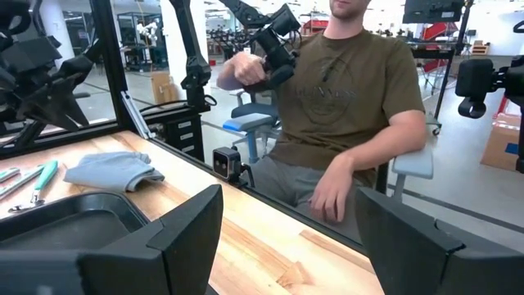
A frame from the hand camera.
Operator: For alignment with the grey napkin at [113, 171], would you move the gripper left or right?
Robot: Left.
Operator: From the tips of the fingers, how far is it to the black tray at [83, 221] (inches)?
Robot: Approx. 14.8 in.
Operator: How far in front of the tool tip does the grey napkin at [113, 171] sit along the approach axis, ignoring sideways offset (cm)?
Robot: Approx. 30.7 cm.
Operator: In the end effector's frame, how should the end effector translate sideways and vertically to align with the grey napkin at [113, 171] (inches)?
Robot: 10.4 in to the left; 5.1 in down.
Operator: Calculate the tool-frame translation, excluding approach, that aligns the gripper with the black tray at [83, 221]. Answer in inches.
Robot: 10.4 in to the left; 6.4 in down.
